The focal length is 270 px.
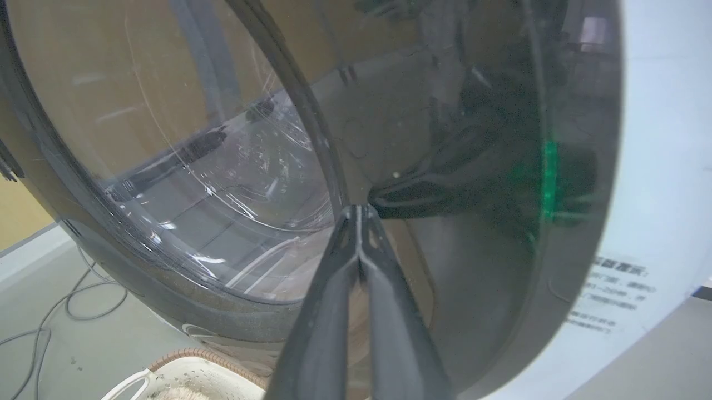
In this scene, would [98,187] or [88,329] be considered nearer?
[98,187]

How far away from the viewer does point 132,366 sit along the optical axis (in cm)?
53.1

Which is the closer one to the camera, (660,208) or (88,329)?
(660,208)

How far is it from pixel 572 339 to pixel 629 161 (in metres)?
0.10

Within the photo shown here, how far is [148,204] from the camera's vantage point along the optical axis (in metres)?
0.31

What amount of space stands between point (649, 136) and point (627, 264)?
5.5 centimetres

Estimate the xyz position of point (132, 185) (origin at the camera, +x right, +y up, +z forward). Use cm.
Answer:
(-25.4, 1.4, 30.3)

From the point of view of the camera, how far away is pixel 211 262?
0.999ft

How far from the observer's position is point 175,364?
0.40m

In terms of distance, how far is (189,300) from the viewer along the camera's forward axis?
288 millimetres

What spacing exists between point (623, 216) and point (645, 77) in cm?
4.9

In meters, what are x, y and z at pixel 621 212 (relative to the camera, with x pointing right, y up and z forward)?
(0.095, -0.005, 0.093)

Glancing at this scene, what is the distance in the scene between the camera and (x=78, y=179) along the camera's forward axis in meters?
0.27

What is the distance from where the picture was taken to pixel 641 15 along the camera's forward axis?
0.06 metres

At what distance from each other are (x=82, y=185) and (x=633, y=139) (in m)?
0.42

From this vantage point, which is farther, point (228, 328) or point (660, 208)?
point (228, 328)

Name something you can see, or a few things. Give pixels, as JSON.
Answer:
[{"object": "door", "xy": [167, 167]}]

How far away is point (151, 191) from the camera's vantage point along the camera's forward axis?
1.036 ft
